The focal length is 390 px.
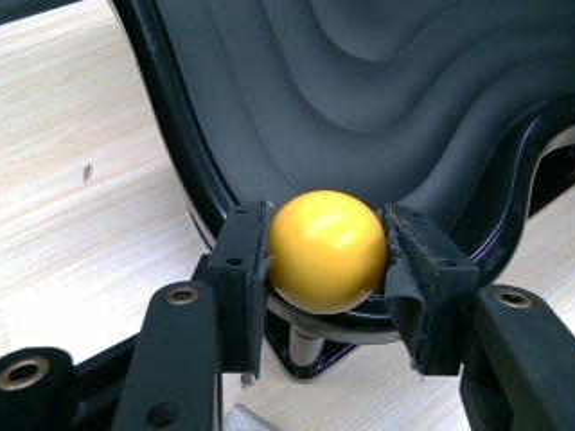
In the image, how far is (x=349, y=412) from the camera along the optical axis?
7.93 inches

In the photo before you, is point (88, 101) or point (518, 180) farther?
point (88, 101)

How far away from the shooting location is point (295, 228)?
9.4cm

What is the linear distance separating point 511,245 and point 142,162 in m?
0.24

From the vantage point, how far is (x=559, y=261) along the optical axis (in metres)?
0.25

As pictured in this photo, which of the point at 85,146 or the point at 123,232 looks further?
the point at 85,146

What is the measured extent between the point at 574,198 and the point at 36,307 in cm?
36.0

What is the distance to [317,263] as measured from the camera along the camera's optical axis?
0.09 meters

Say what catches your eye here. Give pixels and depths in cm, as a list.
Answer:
- yellow knob (326, 248): 9.1 cm

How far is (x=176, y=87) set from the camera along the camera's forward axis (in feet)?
0.38

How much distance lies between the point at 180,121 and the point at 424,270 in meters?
0.08

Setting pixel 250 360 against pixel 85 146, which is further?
pixel 85 146

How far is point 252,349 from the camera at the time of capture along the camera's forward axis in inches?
3.02

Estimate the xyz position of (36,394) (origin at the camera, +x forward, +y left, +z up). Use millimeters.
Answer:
(52, 33, -24)

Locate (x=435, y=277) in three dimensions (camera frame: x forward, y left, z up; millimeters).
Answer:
(74, -28, -12)

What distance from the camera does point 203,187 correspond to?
115mm

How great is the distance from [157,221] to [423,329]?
21.4 cm

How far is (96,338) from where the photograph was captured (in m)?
0.22
